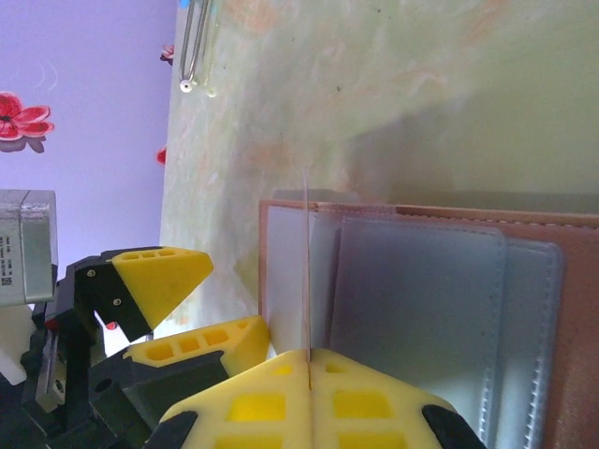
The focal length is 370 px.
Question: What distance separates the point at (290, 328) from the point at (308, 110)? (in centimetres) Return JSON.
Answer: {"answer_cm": 9.8}

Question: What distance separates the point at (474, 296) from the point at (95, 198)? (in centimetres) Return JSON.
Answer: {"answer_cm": 64.3}

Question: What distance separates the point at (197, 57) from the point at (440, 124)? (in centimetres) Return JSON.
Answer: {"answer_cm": 33.4}

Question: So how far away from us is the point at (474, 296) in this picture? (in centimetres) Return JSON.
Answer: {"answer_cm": 8.1}

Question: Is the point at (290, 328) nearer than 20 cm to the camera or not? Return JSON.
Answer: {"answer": true}

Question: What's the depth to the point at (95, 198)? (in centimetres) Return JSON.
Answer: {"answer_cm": 59.7}

